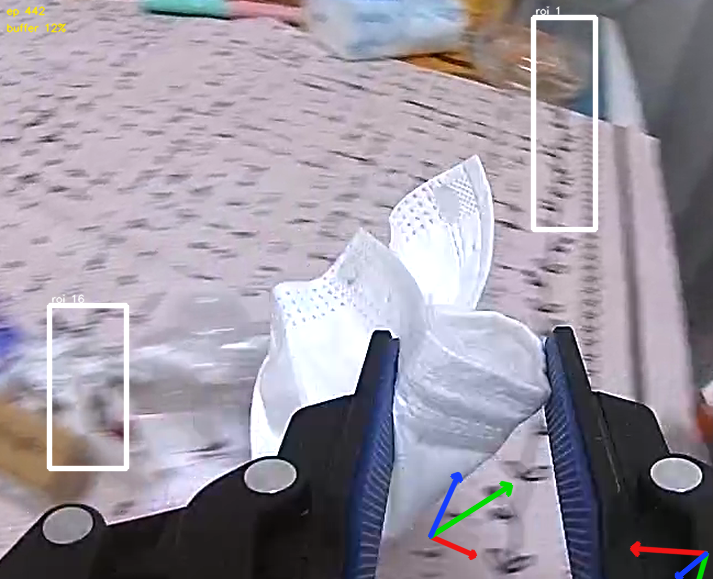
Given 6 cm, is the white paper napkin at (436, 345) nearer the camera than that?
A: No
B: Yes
A
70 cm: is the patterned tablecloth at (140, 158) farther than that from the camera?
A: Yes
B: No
B
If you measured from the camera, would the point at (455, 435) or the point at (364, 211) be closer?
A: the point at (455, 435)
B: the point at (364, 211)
A
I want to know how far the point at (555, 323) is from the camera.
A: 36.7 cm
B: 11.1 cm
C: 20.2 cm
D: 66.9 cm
A
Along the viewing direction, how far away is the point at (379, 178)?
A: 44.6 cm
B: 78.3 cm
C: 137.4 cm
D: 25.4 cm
A
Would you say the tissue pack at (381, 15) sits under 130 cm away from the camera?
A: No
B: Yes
B
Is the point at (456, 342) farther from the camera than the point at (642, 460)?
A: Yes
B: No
A
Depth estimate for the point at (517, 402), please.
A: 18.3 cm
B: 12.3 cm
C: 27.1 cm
B
